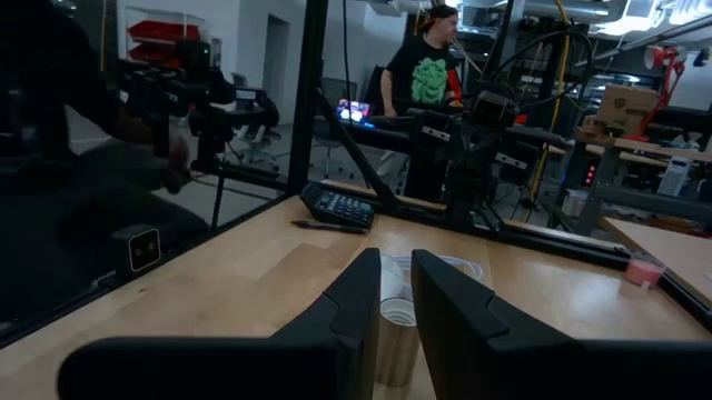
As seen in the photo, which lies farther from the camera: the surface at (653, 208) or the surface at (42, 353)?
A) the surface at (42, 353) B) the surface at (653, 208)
B) the surface at (653, 208)
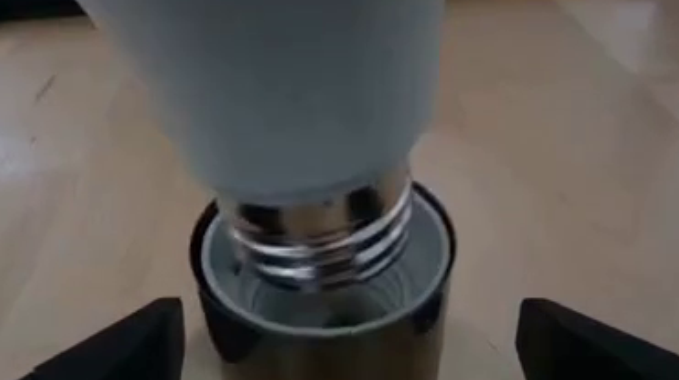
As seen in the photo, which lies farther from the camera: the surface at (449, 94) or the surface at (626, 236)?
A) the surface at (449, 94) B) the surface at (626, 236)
A) the surface at (449, 94)
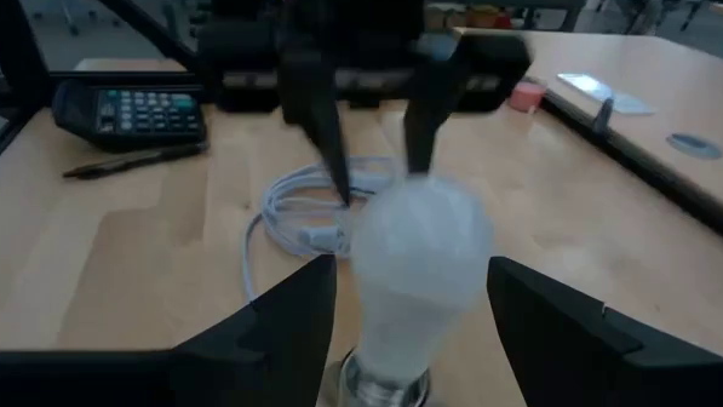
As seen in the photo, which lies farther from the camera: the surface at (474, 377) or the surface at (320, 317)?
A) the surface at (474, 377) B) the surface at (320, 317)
A) the surface at (474, 377)
